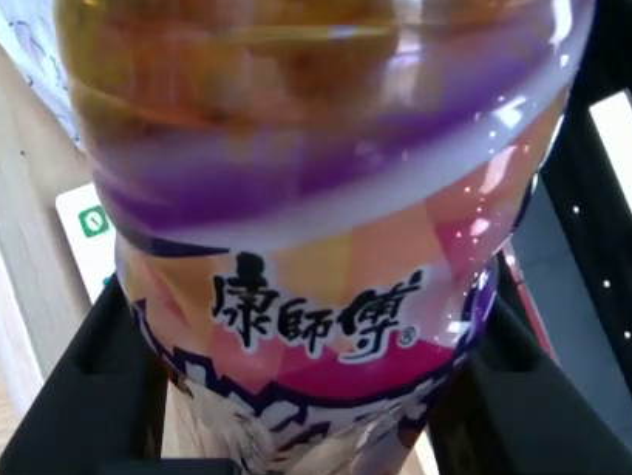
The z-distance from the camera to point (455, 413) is three inches.
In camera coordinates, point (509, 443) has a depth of three inches.
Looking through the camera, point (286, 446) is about three inches away.
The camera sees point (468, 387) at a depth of three inches.
